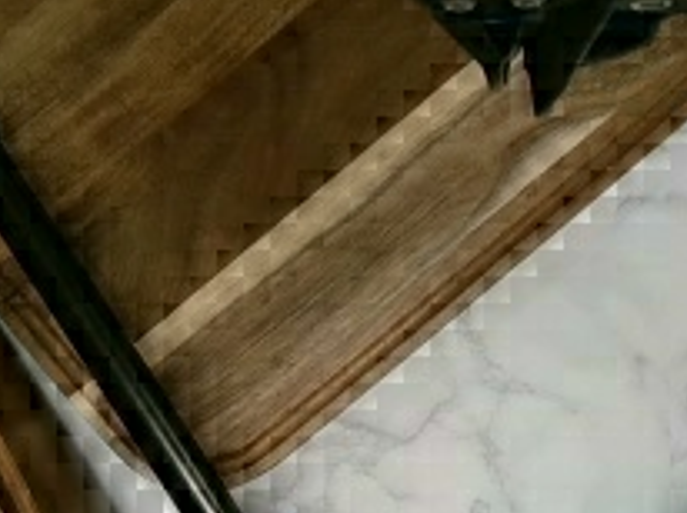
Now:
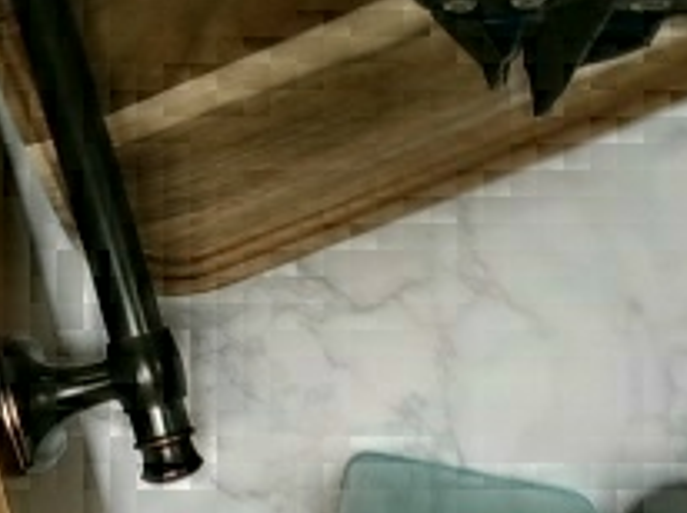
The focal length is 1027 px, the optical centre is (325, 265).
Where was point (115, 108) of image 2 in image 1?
[139, 336]
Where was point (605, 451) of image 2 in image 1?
[661, 496]
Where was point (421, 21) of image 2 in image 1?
[376, 178]
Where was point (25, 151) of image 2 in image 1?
[66, 399]
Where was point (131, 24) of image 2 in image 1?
[128, 261]
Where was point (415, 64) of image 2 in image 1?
[386, 218]
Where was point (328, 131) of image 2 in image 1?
[327, 297]
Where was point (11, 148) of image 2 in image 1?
[51, 398]
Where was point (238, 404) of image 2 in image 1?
out of view
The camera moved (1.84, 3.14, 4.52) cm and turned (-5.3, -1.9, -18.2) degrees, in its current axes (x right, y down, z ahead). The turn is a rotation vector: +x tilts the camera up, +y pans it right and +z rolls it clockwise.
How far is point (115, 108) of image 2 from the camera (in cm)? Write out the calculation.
Match in image 1: (139, 336)
Lens distortion: small
Corrected for the turn = (139, 336) rotated by (5.3, 1.9, 18.2) degrees = (176, 186)
Disparity in y = 186 - 108 = 78 px
Pixels from centre = 186 - 265 = -79 px
Depth = (focal length × move down - pixels from centre × move ahead) / disparity = (1027 × 3.14 - (-79) × 4.52) / 78 = (3224.78 - (-357.08)) / 78 = 3581.86 / 78 = 45.9 cm
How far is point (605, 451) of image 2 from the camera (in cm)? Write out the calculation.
Match in image 1: (661, 496)
Lens distortion: small
Corrected for the turn = (661, 496) rotated by (5.3, 1.9, 18.2) degrees = (618, 498)
Disparity in y = 498 - 451 = 47 px
Pixels from centre = 498 - 265 = 233 px
Depth = (focal length × move down - pixels from centre × move ahead) / disparity = (1027 × 3.14 - 233 × 4.52) / 47 = (3224.78 - 1053.16) / 47 = 2171.62 / 47 = 46.2 cm
